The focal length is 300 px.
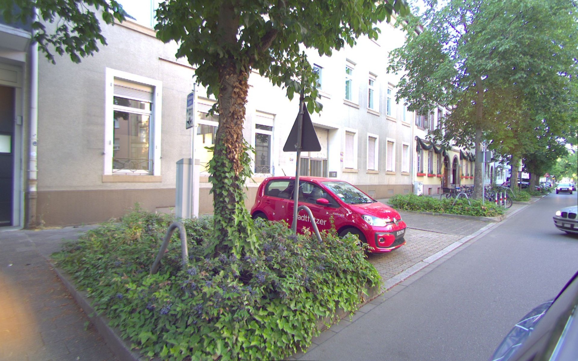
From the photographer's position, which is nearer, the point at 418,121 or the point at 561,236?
the point at 561,236

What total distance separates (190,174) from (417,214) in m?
28.5

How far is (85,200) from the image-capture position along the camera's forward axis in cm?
722

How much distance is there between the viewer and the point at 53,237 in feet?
19.1

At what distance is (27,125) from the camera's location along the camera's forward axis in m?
6.47

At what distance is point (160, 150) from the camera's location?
8609 millimetres

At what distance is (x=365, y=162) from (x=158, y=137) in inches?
463

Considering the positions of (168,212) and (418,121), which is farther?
(418,121)

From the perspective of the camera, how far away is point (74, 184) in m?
7.12

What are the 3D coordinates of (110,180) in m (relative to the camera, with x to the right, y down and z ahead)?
(-4.48, 0.08, 7.67)

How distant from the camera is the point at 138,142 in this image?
27.4ft

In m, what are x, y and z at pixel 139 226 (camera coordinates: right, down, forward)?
(-2.36, 0.76, 4.85)

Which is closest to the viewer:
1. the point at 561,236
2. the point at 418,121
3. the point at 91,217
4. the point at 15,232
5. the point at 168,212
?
the point at 168,212

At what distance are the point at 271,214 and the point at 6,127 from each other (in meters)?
6.24

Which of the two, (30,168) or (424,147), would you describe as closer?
(30,168)

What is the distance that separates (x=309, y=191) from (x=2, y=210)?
7033 millimetres

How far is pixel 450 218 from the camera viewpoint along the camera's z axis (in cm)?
1117

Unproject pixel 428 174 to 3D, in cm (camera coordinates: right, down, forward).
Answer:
(1184, -20, 2467)

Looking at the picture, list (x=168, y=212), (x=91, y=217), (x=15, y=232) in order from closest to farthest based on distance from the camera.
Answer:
(x=168, y=212) → (x=15, y=232) → (x=91, y=217)

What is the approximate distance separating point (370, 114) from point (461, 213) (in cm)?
786

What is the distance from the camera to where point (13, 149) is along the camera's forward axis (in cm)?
679

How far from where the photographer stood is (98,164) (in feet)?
24.6

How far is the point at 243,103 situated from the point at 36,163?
5916mm
